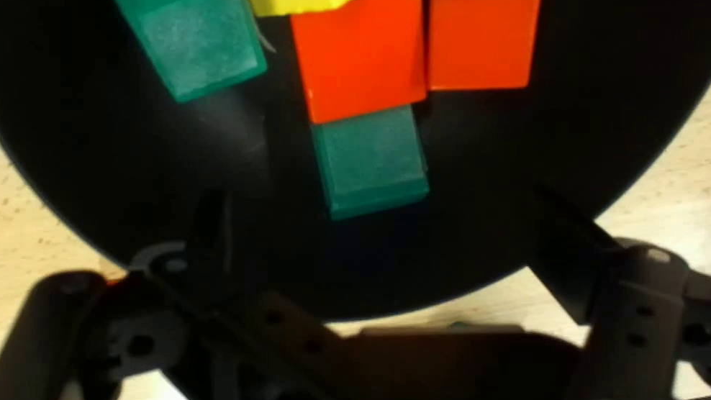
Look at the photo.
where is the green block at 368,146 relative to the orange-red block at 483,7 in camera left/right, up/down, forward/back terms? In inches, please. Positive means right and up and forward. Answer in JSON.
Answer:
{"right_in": -1.0, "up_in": -1.3, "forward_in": 1.1}
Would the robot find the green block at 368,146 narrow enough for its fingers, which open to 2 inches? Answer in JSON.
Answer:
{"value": true}
